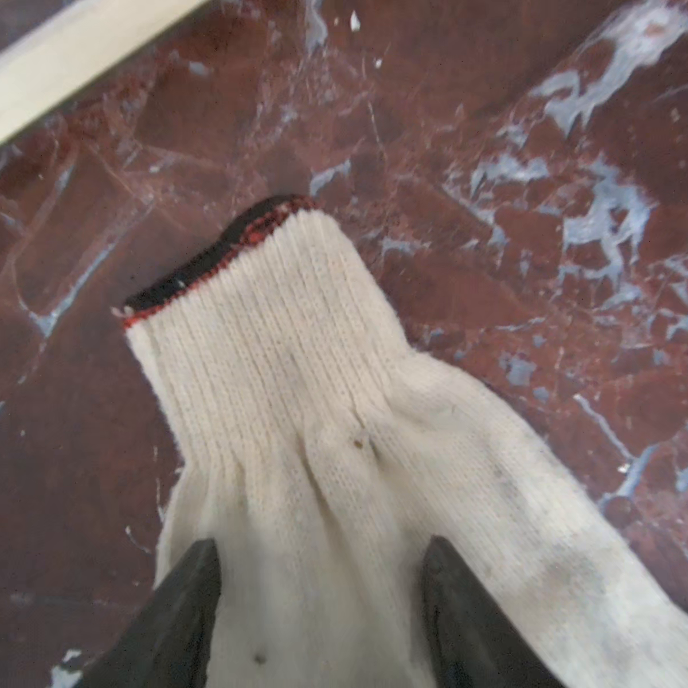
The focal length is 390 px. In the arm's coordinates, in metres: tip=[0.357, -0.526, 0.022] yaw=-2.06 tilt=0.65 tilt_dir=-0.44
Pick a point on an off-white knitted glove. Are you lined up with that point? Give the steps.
Off-white knitted glove: at (348, 448)
Spot straight below the gripper: (318, 560)
Offset right in the picture ≈ 0.007 m
Offset up in the picture ≈ 0.025 m
Picture right, in the arm's axes = (cos(yaw), sin(yaw)) = (cos(-2.06), sin(-2.06)) = (-0.470, -0.883)
Picture up, in the arm's axes = (-sin(yaw), cos(yaw)) = (0.883, -0.470)
Move = offset right × picture right + offset up × picture up = 0.007 × (-0.470, -0.883) + 0.025 × (0.883, -0.470) = (0.019, -0.018) m
Target = tip + move = (0.357, -0.526) + (0.019, -0.018) = (0.376, -0.544) m
Distance to move = √(0.019² + (-0.018)²) = 0.026 m
Lined up (within 0.02 m)? 0.026 ≥ 0.02, so no
